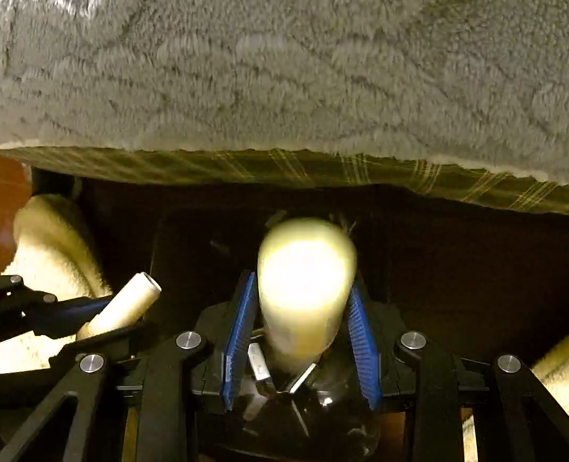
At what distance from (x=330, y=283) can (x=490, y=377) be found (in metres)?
0.054

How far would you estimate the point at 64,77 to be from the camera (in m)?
0.109

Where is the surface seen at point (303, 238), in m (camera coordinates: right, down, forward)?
(0.006, 0.002, 0.102)

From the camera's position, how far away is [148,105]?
0.122 m

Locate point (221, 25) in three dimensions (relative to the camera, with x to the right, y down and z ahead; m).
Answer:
(-0.019, -0.060, 0.081)

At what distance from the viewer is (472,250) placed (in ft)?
0.847

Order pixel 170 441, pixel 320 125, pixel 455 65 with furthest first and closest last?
1. pixel 320 125
2. pixel 455 65
3. pixel 170 441

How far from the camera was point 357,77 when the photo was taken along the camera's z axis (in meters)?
0.088

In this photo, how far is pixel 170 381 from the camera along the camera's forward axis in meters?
0.066

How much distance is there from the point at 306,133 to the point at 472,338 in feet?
0.866

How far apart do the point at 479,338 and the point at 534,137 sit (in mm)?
245

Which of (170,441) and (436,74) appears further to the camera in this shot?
(436,74)

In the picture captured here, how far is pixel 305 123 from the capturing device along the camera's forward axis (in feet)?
0.372

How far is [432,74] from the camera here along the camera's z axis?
7.8 centimetres

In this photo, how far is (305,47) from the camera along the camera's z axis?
0.083m

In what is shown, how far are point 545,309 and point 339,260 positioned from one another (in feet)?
0.970

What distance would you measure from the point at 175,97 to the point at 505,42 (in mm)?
114

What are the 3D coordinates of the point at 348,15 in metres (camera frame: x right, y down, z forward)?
(0.016, -0.055, 0.069)

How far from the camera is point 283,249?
0.102 metres

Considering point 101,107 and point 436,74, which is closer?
point 436,74

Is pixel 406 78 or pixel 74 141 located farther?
pixel 74 141

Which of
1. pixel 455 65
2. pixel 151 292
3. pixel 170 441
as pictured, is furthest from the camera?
pixel 151 292

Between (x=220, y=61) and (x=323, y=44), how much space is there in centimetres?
3.5
